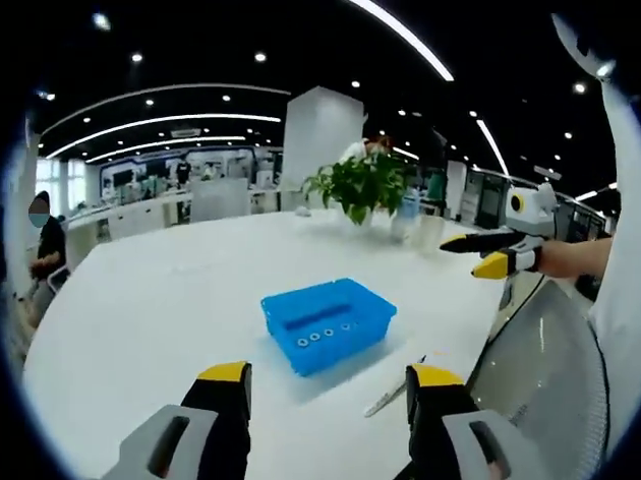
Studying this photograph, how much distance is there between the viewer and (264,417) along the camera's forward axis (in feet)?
0.533

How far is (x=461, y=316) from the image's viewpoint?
13.52 inches

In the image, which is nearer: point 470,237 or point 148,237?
point 470,237

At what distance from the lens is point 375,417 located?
16.7 centimetres

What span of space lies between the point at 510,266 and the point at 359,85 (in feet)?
11.513

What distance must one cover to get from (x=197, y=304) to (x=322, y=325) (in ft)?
0.781

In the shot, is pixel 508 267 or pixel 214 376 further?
pixel 508 267

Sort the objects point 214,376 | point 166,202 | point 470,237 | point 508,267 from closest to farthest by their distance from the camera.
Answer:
point 214,376, point 508,267, point 470,237, point 166,202

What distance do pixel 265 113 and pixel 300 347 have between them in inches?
195.88

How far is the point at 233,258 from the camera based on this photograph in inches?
22.16

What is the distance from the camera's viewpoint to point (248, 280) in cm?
45.4

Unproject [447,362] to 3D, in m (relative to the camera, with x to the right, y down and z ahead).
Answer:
(0.186, 0.176, 0.237)

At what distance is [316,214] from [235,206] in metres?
0.710

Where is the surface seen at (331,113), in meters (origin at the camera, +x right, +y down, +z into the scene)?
(0.134, -1.909, 2.820)

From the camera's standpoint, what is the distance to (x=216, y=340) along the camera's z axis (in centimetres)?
26.9

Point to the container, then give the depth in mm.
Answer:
(345,298), 374 mm

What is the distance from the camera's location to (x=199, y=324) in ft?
0.967

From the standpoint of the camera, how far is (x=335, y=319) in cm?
33.5
